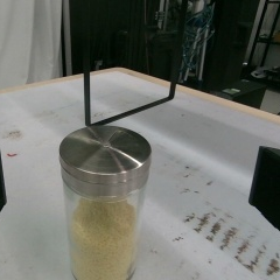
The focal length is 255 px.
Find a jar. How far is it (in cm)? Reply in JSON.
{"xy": [104, 197], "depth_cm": 12.3}
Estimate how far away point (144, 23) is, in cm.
130.9
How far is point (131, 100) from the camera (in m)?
0.47
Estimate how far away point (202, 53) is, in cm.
224.9
